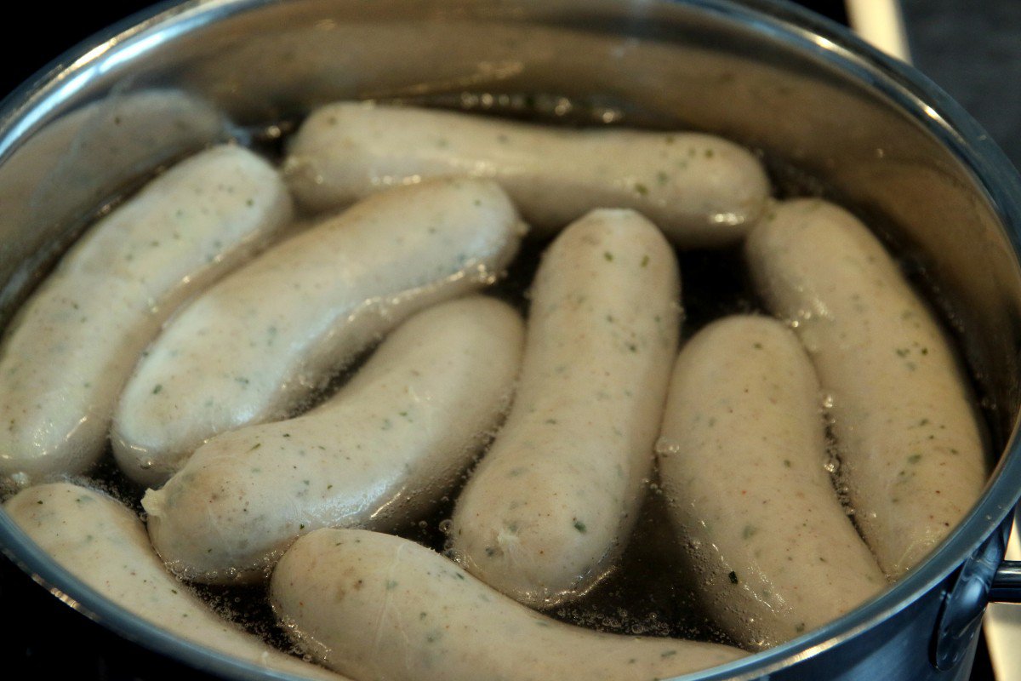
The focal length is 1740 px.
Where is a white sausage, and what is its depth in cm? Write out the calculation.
Location: (534, 168)
Edge pixels: (293, 143), (767, 192)
Size in the image = sqrt((767 - 293)**2 + (192 - 143)**2) = 477 px
Real size ~ 12.0 cm
Depth = focal length * real size / size in the image = 1740 * 12.0 / 477 = 43.8 cm
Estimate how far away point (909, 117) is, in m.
0.402
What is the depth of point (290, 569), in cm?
34.6
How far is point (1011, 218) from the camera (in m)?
0.369
